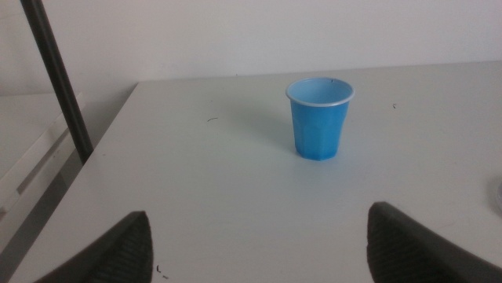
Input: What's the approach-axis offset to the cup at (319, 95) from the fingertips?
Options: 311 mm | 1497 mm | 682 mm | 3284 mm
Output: 311 mm
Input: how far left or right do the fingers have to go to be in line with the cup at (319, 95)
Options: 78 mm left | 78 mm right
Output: 78 mm right
